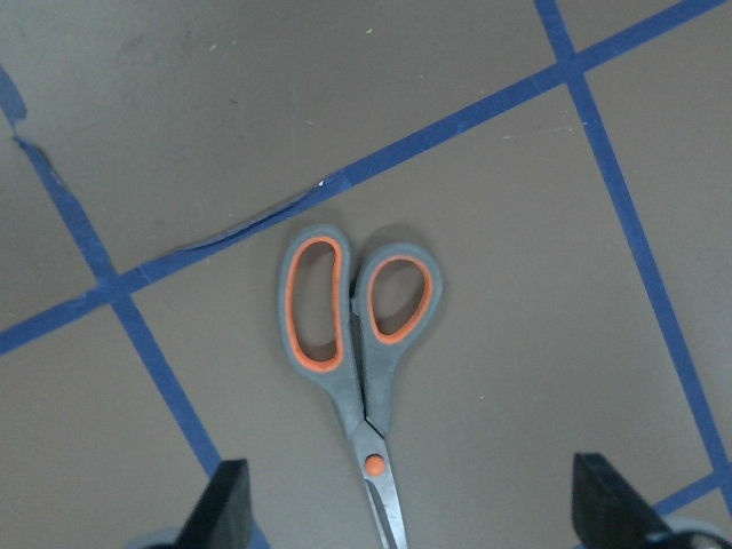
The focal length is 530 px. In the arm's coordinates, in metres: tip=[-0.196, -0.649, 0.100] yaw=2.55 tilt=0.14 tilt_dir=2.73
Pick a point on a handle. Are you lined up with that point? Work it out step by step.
Handle: pixel (334, 372)
Where the gripper would land: (368, 383)
Offset right in the image ≈ -0.015 m
Offset up in the image ≈ 0.007 m
Image right, in the arm's axes = (cos(yaw), sin(yaw)) = (cos(2.55), sin(2.55)) = (-0.830, 0.558)
Image up, in the arm's axes = (-sin(yaw), cos(yaw)) = (-0.558, -0.830)
Move = offset right · image right + offset up · image up = -0.015 · (-0.830, 0.558) + 0.007 · (-0.558, -0.830) = (0.009, -0.014) m
New position = tip + move = (-0.196, -0.649) + (0.009, -0.014) = (-0.187, -0.663) m
Length of the move = √(0.009² + (-0.014)²) = 0.017 m
Lined up (within 0.02 m)? 0.017 < 0.02, so yes
